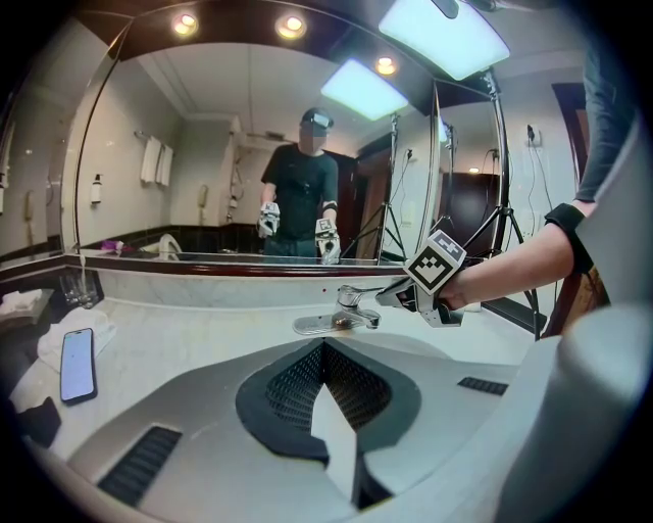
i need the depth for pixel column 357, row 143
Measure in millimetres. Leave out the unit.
1703
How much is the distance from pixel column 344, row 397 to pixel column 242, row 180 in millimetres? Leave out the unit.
2333
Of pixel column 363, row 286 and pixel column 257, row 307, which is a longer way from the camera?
pixel column 363, row 286
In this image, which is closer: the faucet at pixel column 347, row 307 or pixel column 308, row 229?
faucet at pixel column 347, row 307
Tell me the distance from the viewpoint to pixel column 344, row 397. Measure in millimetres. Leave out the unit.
76
